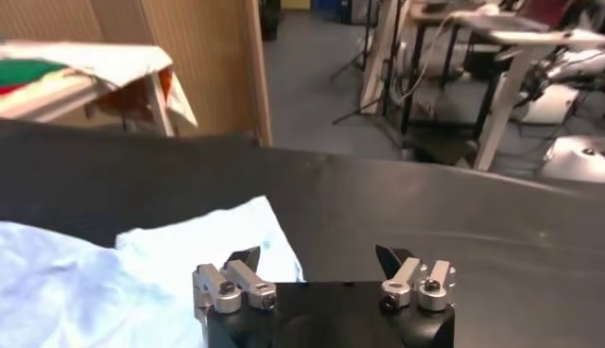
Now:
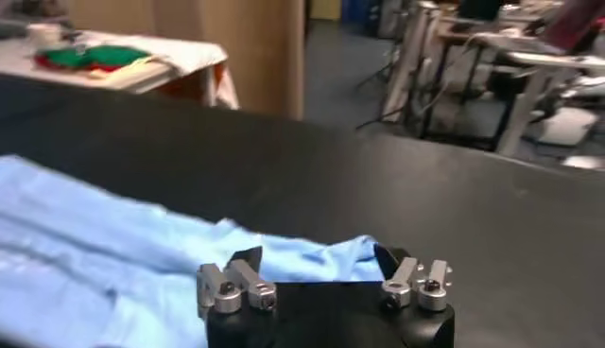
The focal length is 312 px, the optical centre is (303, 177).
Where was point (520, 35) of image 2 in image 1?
[498, 12]
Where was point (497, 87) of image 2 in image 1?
[476, 67]
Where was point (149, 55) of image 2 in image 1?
[65, 68]
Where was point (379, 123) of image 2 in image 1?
[358, 115]
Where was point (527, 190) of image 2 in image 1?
[546, 234]
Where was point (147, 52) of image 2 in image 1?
[62, 64]
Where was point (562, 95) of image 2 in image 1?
[547, 74]
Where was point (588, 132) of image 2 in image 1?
[571, 107]
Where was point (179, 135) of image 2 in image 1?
[67, 186]
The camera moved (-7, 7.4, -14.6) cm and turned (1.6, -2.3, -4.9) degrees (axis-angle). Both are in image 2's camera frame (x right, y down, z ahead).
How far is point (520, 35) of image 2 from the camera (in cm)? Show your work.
Same point in image 1: (498, 12)
Lens distortion: small
Without the rotation = (498, 12) rotated by (-1.6, 2.3, 4.9) degrees = (526, 37)
Parallax in x = 526 - 520 = 6 px, too small to triangulate
Depth ~ 162.8 cm
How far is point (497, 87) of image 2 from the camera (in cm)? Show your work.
Same point in image 1: (476, 67)
Lens distortion: small
Without the rotation = (476, 67) rotated by (-1.6, 2.3, 4.9) degrees = (500, 90)
Parallax in x = 500 - 497 = 3 px, too small to triangulate
Depth ~ 327.4 cm
